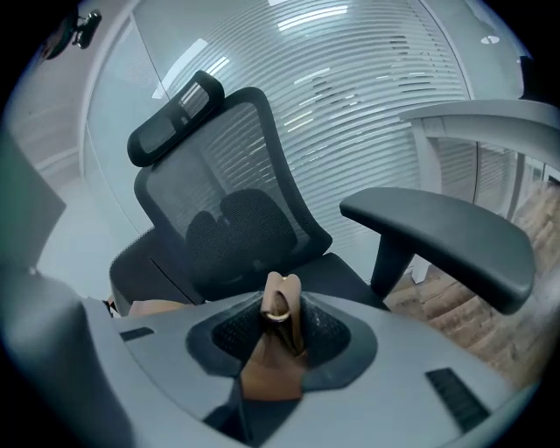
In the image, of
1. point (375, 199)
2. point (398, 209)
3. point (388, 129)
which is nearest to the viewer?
point (398, 209)

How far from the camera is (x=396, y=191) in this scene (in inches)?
5.77

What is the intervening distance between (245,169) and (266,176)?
61mm

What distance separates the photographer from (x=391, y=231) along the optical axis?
116mm

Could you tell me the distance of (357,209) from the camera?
0.169m

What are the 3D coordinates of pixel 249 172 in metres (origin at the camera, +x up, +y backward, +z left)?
(0.139, -0.327, 0.084)

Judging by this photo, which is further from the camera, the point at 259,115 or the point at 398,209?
the point at 259,115

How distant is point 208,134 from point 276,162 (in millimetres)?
217

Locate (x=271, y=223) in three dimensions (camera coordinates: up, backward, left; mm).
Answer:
(6, -346, 27)

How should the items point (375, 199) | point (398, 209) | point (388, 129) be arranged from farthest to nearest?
1. point (388, 129)
2. point (375, 199)
3. point (398, 209)

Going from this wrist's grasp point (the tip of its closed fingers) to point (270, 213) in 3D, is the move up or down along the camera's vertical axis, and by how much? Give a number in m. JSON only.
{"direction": "up", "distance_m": 0.086}

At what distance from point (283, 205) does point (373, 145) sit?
32.3 centimetres

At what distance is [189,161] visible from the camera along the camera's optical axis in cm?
32.7

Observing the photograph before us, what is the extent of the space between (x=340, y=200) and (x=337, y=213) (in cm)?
4.7

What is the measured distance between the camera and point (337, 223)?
446mm

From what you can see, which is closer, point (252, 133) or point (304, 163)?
point (252, 133)

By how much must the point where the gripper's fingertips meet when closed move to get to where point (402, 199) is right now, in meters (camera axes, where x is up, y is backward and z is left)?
(0.085, -0.020, -0.155)

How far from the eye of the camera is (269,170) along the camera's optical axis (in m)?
0.321

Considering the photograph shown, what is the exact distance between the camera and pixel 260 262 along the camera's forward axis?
1.260 feet

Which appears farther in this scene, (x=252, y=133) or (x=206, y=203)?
(x=206, y=203)

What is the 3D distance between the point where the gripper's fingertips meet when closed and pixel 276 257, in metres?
0.278

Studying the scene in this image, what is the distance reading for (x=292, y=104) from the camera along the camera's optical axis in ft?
0.963

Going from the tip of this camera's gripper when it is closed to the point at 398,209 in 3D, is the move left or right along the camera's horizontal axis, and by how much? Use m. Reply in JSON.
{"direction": "right", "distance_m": 0.139}

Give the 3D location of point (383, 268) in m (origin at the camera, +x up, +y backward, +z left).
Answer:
(-0.079, -0.205, -0.190)

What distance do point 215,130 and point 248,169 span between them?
0.156m

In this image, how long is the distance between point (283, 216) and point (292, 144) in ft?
0.718

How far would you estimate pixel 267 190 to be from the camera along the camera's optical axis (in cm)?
33.0
